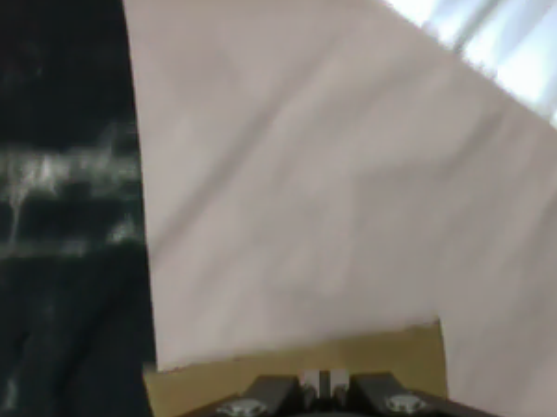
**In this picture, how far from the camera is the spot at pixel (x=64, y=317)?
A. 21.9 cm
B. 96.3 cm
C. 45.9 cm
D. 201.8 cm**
C.

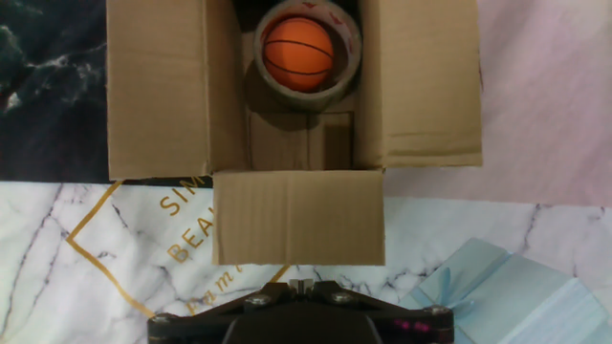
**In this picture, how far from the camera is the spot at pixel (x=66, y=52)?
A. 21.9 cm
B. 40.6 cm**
B.

